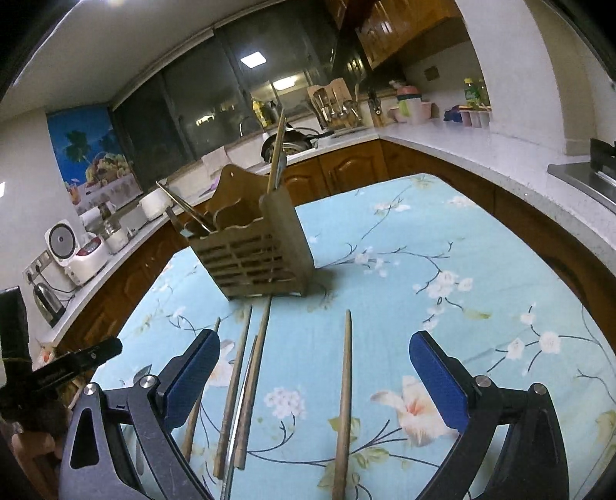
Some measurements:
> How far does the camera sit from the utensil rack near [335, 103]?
1272 millimetres.
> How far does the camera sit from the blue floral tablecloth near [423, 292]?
223 millimetres.
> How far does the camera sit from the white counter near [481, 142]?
454 millimetres.
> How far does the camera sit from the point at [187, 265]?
517 millimetres.
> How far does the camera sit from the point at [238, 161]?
1636 millimetres.
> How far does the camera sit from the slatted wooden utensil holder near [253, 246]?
263 millimetres.
